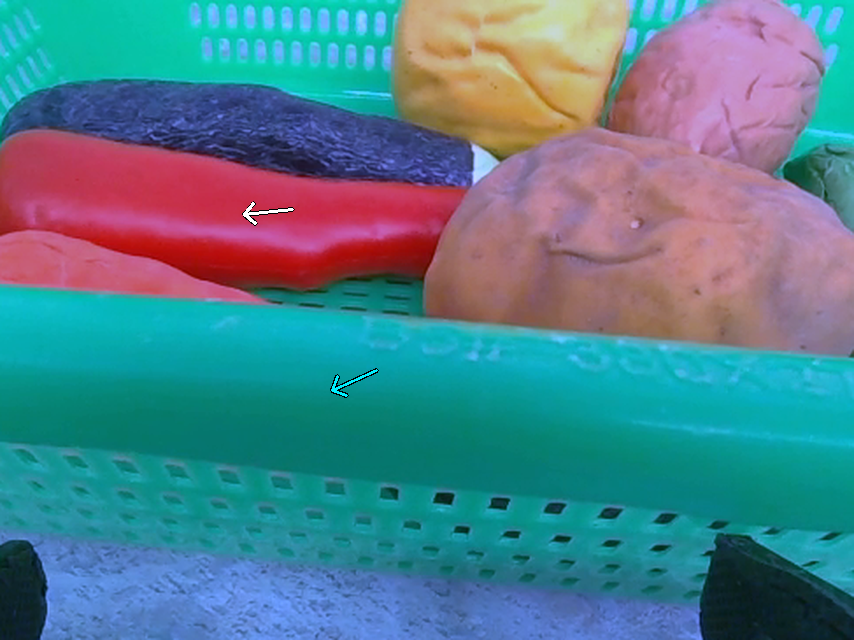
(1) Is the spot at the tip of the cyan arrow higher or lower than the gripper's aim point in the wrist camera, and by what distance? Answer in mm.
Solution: up by 30
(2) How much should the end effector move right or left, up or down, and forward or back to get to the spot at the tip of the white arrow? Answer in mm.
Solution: left by 33, up by 19 and forward by 105
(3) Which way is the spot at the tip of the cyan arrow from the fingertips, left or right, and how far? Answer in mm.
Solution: left by 5
